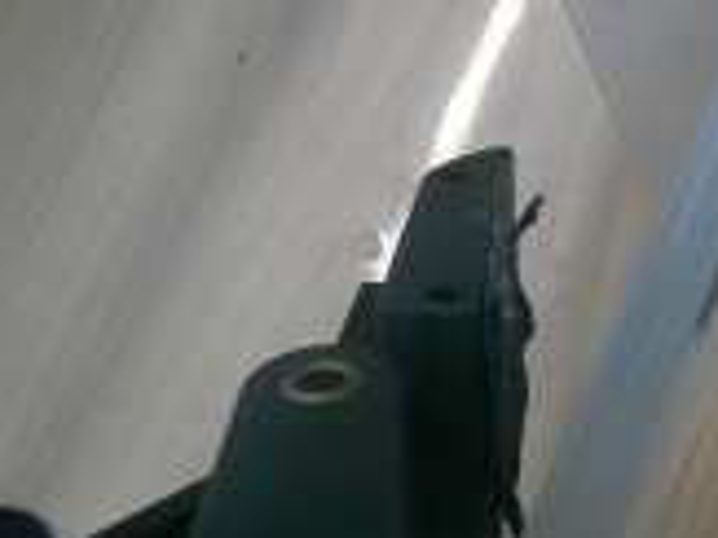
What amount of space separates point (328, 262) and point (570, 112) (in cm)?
5.4

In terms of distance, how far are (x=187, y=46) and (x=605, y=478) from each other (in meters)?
0.157

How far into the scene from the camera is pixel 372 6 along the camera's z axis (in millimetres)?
198

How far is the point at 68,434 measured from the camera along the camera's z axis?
19.9cm

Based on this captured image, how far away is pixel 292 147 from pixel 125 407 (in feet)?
0.193

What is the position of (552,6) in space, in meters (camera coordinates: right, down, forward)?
(0.038, -0.051, 0.183)

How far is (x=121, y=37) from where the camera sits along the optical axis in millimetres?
219

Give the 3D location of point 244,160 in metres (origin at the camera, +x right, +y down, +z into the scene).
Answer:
(-0.021, -0.022, 0.200)

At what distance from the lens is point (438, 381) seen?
0.266ft

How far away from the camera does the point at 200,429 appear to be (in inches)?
7.43

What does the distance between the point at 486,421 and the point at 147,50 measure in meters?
0.155

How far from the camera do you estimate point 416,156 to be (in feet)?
0.609

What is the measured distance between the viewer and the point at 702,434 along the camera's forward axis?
0.500ft

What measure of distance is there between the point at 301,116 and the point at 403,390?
127mm

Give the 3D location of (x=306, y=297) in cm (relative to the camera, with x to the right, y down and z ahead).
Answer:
(-0.9, 0.5, 18.7)

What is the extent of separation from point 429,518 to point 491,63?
0.392ft

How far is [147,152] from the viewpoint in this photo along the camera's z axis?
0.685ft

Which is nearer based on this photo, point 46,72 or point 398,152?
point 398,152

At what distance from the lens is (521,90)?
0.181 m
